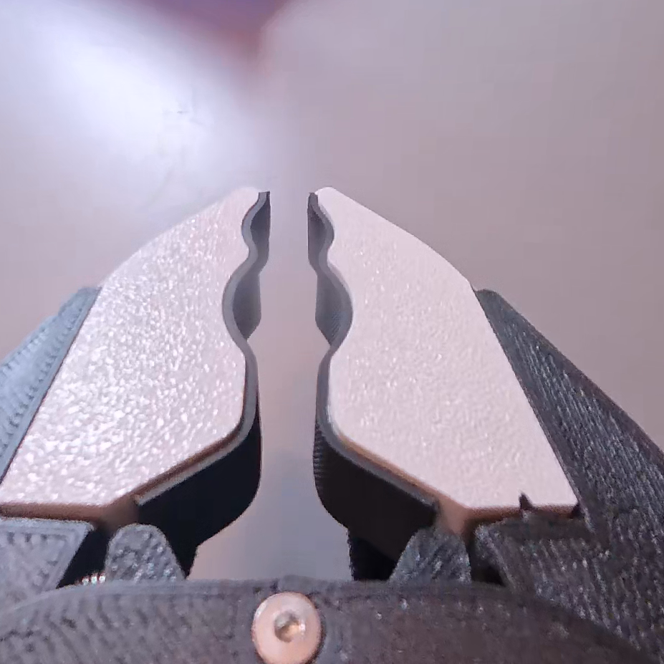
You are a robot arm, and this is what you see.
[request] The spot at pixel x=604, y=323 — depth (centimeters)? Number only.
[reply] 18.4
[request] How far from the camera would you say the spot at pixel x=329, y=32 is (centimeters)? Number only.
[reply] 24.1
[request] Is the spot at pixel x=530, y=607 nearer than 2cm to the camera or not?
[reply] nope
